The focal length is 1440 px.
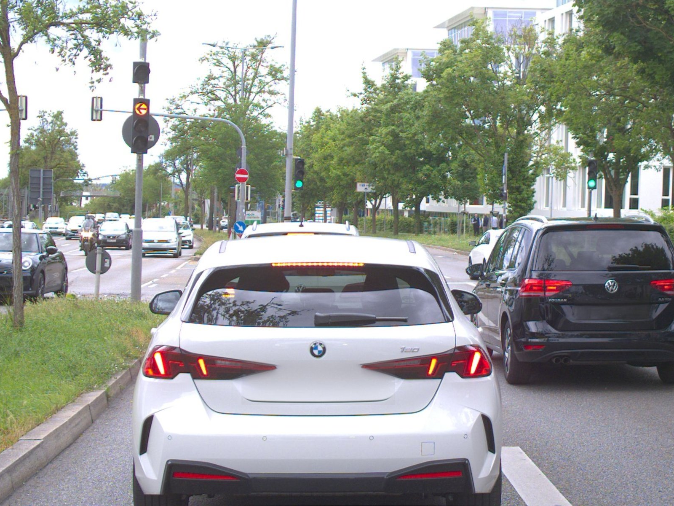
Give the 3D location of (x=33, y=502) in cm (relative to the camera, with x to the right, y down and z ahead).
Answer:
(-169, 138, 805)

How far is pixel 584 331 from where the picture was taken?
12.7 meters

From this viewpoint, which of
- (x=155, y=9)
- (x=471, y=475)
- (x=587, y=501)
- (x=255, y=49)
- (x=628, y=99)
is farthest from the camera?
(x=255, y=49)

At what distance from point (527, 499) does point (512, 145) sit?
58.0 metres

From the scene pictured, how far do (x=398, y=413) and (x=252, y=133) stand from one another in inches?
2316

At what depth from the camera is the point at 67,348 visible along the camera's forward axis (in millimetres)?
14085

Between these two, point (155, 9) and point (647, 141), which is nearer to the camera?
point (155, 9)

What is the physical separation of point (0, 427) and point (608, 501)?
4084 millimetres

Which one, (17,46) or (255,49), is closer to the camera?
(17,46)

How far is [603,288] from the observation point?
41.5 ft

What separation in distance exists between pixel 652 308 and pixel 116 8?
259 inches

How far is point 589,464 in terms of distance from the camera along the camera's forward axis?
31.0 ft

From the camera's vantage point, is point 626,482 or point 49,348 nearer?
point 626,482

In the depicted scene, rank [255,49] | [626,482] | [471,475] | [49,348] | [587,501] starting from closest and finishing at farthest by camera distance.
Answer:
[471,475] → [587,501] → [626,482] → [49,348] → [255,49]

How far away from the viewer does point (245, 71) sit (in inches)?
3124

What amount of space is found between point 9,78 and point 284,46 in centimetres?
5831

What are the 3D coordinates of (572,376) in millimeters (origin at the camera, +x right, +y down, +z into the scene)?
(2133, 1113, 13057)

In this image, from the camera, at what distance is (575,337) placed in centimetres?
1275

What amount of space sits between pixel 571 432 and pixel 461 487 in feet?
15.0

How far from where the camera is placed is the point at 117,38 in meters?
16.3

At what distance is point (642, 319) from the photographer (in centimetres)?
1278

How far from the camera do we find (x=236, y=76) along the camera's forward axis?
261 ft

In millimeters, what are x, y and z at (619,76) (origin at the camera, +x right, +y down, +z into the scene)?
(7442, -4614, 37873)
